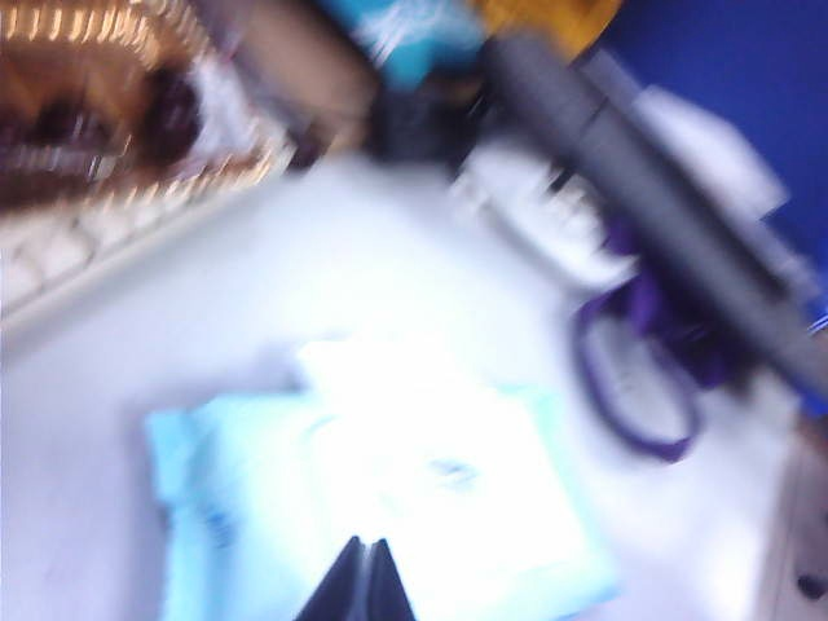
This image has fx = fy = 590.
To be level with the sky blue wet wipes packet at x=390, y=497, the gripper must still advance 10.8 cm.
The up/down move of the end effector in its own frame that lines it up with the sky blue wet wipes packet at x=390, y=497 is 10.2 cm down.
